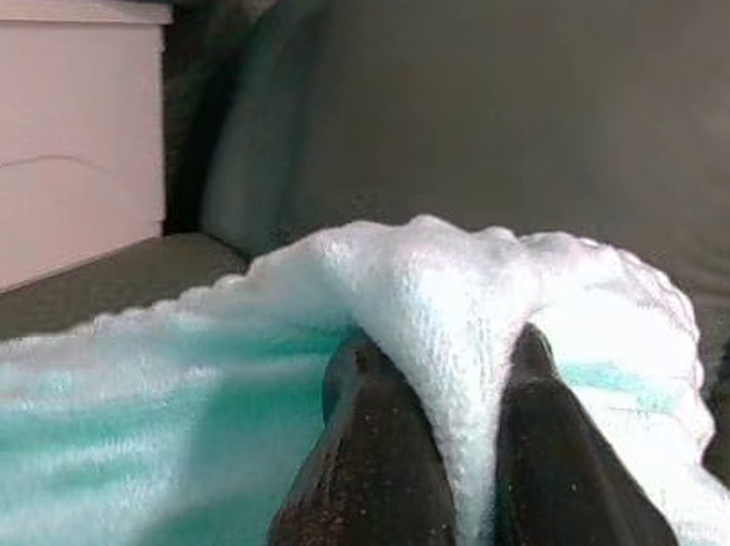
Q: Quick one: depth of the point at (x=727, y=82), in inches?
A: around 25.6 in
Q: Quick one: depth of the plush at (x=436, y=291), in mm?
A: around 82 mm
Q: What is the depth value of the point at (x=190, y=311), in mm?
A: around 127 mm
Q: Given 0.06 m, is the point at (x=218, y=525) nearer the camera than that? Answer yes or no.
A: no
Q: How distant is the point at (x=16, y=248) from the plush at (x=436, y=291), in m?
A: around 0.797 m
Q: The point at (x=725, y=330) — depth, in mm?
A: around 702 mm
